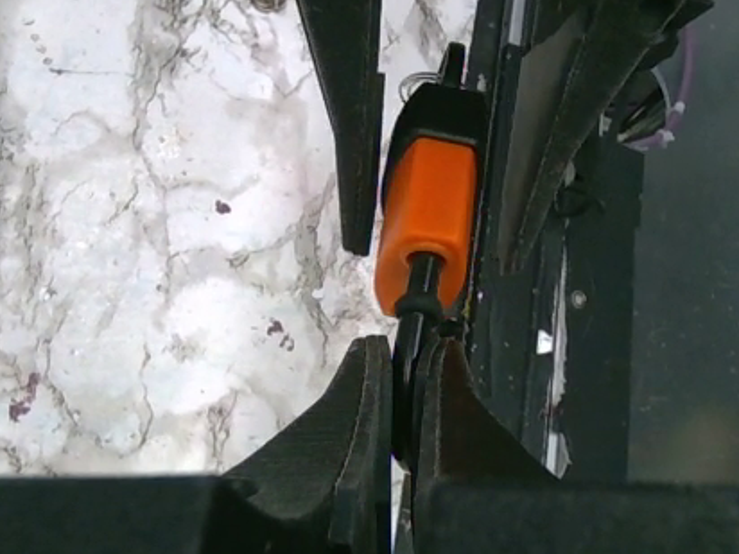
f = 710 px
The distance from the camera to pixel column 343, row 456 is 8.5 cm.
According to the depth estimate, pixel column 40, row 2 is 43.3 cm from the camera.
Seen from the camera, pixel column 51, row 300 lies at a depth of 39.1 cm.
